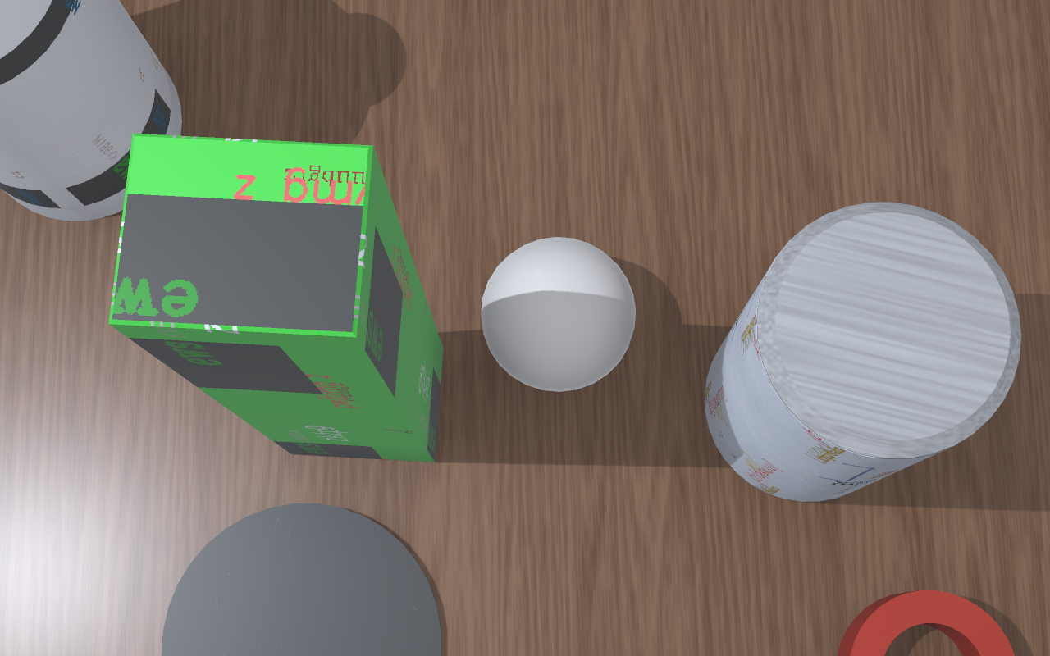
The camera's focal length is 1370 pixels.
The z-distance from the camera to the surface at (14, 588) is 17.7 inches.
distance from the can at (863, 353) to the box at (281, 291) is roughly 5.9 inches
The estimated depth of the surface at (597, 373) from the camera is 17.0 inches.
